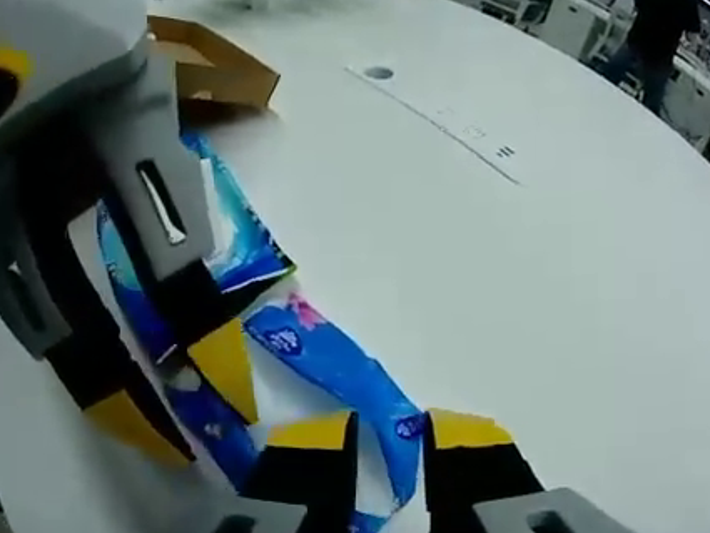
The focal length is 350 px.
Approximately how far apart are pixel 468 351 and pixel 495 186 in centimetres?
17.7

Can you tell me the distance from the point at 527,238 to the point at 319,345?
21.3 centimetres

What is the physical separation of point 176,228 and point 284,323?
89 millimetres

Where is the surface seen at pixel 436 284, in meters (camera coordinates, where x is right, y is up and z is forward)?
(0.059, -0.013, 0.249)

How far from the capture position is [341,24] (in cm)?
56.4

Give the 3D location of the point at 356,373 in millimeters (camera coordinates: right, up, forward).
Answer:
(0, -49, 156)

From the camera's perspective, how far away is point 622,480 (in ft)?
0.528

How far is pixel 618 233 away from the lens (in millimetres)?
296

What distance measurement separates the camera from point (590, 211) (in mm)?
310

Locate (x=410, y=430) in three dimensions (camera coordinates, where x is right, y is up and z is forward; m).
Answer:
(0.023, -0.074, 0.145)

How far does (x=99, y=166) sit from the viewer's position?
80mm

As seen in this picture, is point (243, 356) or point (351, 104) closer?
point (243, 356)

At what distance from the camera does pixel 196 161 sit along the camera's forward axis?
0.094 meters

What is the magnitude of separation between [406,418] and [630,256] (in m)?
0.300

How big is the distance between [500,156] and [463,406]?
0.885 ft

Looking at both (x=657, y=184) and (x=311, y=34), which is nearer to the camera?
(x=657, y=184)

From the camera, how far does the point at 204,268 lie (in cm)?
10.4

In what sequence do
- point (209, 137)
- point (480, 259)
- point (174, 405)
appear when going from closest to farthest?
point (174, 405), point (480, 259), point (209, 137)

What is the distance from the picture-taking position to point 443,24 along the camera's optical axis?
2.051ft

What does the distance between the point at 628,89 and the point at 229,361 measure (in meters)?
3.001

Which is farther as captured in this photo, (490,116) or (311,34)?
(311,34)

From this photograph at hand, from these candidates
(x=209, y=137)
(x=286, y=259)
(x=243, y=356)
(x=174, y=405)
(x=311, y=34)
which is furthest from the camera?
(x=311, y=34)

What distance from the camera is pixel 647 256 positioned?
28.1 cm
